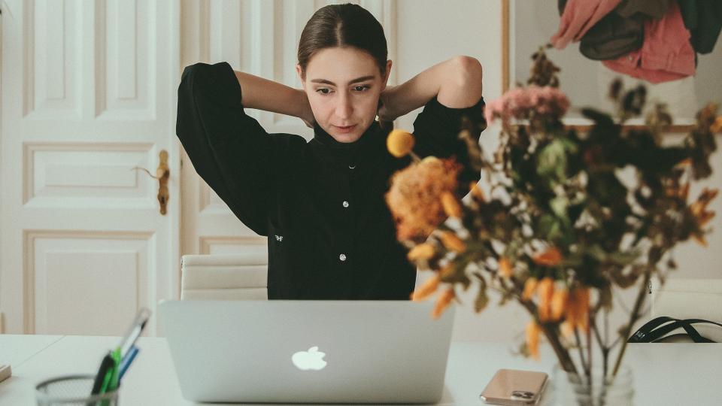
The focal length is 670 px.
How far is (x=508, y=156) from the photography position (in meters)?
0.63

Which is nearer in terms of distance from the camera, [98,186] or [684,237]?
[684,237]

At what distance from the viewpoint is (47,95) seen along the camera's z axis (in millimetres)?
2635

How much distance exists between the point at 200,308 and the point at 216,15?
77.3 inches

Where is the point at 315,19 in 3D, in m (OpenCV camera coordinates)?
(-0.10, -0.40, 1.45)

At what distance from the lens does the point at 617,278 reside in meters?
0.56

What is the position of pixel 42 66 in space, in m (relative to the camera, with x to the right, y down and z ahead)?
(-1.25, -0.54, 2.62)

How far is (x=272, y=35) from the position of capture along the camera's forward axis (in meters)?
2.57

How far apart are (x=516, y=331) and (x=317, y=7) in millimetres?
2141

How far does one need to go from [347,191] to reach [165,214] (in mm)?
1293

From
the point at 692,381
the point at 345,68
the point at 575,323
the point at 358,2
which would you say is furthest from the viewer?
the point at 358,2

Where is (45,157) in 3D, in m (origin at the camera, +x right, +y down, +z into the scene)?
(-1.25, -0.18, 2.64)

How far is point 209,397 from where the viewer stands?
3.14ft

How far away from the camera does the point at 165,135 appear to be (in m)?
2.59

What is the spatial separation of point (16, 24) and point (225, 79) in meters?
1.58

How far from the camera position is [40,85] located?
2.63m

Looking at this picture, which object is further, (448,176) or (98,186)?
(98,186)

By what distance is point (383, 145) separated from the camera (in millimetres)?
1554

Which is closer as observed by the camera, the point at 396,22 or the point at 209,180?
the point at 209,180

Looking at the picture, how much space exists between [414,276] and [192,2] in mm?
1606

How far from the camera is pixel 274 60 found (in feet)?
8.43

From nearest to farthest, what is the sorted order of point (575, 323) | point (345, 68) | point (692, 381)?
point (575, 323), point (692, 381), point (345, 68)

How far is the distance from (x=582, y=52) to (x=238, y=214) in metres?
1.59
